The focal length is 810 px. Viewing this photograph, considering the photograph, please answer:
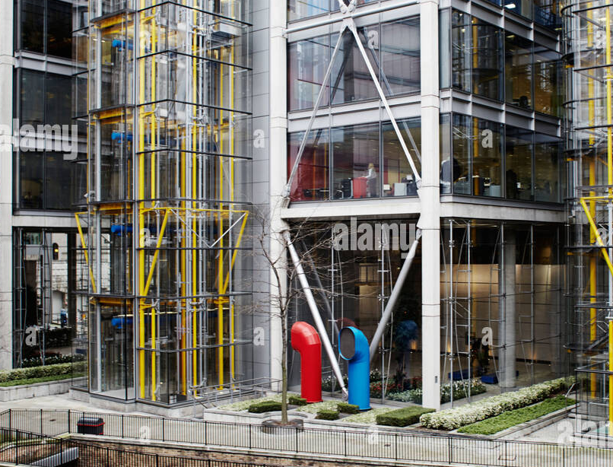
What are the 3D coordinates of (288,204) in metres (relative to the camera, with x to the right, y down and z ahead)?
(-0.63, -1.05, 29.46)

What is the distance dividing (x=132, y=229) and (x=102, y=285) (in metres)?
3.28

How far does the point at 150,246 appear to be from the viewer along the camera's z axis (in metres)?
28.8

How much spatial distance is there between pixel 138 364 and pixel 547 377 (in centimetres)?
1526

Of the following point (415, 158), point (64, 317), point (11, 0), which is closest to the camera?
point (415, 158)

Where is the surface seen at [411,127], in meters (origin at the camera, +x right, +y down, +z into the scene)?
(3.44, -3.45, 26.35)

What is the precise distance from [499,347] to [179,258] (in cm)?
1178

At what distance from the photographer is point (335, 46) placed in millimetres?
28515

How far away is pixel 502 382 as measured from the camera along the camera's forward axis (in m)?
28.3

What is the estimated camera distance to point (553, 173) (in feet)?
102

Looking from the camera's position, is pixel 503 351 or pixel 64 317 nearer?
pixel 503 351

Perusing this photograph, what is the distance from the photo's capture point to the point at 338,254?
28.2 meters

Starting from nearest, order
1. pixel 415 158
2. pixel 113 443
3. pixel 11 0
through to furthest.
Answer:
pixel 113 443 → pixel 415 158 → pixel 11 0

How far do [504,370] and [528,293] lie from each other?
3.12 m

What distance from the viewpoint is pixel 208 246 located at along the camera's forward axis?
29.3 meters

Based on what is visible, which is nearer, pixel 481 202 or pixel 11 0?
pixel 481 202

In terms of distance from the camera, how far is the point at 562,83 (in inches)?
1236

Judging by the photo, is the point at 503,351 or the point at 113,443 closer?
the point at 113,443

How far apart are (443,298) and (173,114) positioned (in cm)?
1142

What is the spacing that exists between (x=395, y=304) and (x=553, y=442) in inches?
276

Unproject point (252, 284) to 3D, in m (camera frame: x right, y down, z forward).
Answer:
(-2.00, 1.94, 30.59)

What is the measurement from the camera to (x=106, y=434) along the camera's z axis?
23411mm

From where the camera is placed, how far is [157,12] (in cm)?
2914
